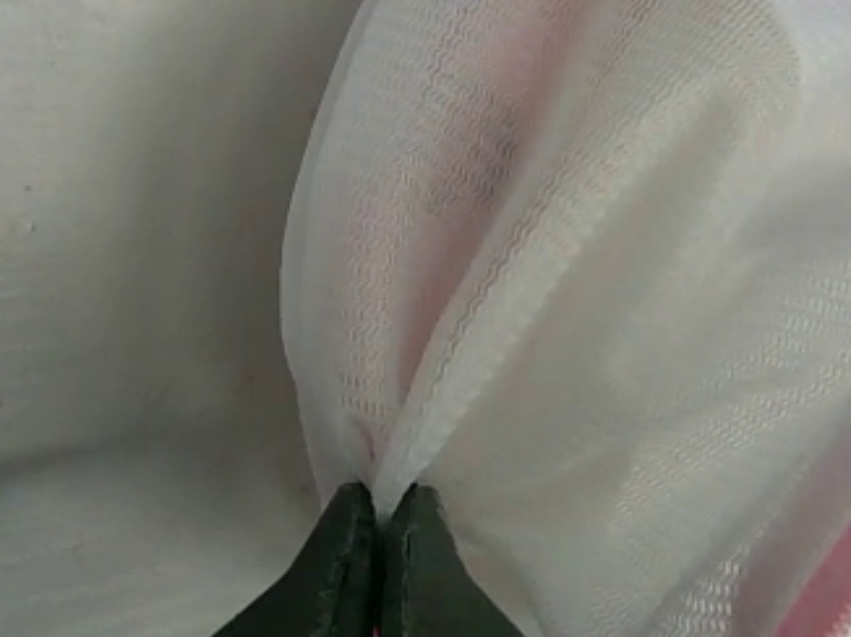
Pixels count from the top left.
The side of the gripper that the bag at column 708, row 223 is on is the right.
For the fingertips to be even with the bag at column 708, row 223, the arm must advance 0.025 metres.
